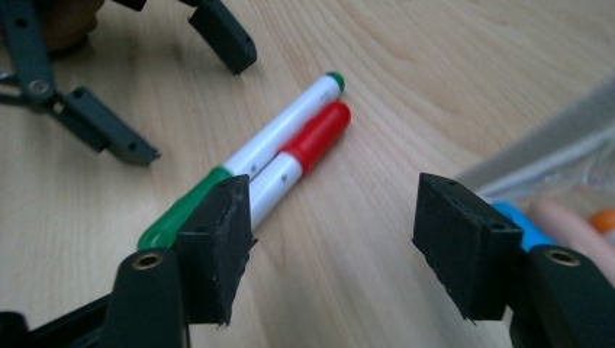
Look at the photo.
Q1. which one is more distant the spot at <425, 268> or the spot at <496, 108>
A1. The spot at <496, 108>.

Q2. which one is more distant the spot at <492, 248> or the spot at <276, 300>
A2. The spot at <276, 300>.

Q3. which one is more distant the spot at <419, 305> or the spot at <110, 96>
A3. The spot at <110, 96>.

Q4. Let me know the depth of the spot at <564, 60>.
A4. Approximately 22.2 centimeters.

Q5. Not the pixel distance, the real one: how far is the spot at <110, 96> from the spot at <425, 268>?
A5. Approximately 18.6 centimeters.

Q6. What distance is there between the spot at <496, 108> and the spot at <492, 248>?
A6. Approximately 15.6 centimeters.

